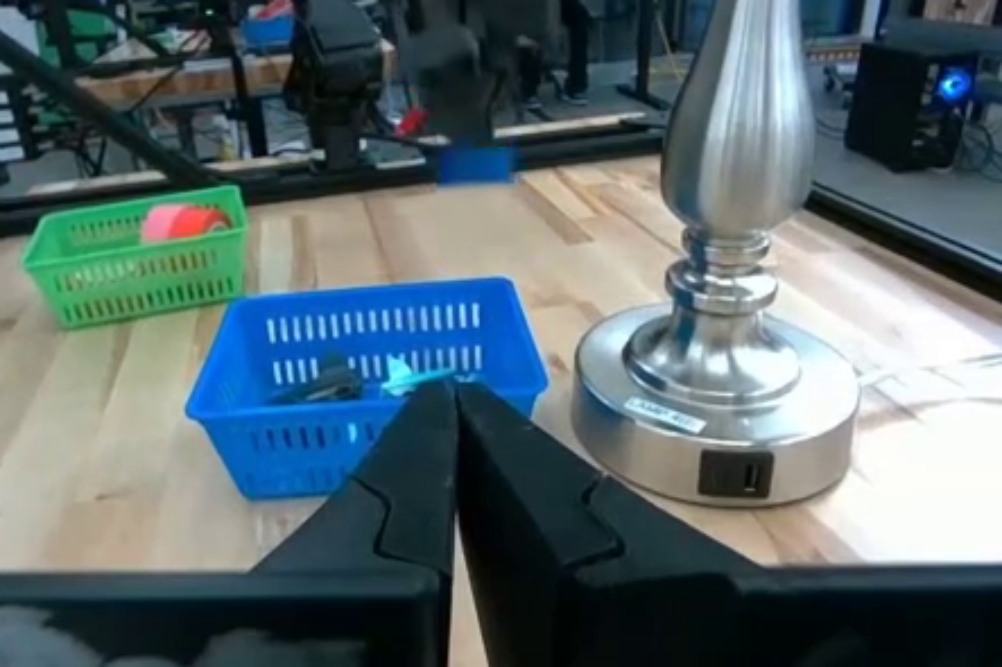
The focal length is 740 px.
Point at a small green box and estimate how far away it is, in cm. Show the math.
Pixel: (111, 279)
Endpoints: (31, 275), (243, 241)
Span in pixels = sqrt((243 - 31)**2 + (275 - 241)**2) = 215 px
Real span ~ 14.3 cm
Depth = focal length * real span / span in pixels = 740 * 14.3 / 215 = 49.2 cm
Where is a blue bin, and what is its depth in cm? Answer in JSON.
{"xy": [448, 324], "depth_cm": 40.7}
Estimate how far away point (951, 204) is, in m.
2.88
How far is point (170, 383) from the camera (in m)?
0.44
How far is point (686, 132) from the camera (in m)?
0.30
